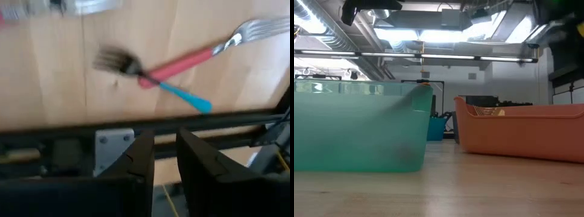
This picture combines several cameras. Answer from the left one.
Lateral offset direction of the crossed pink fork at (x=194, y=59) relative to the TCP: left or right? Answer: right
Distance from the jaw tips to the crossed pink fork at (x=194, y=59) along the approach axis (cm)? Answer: 14.7 cm
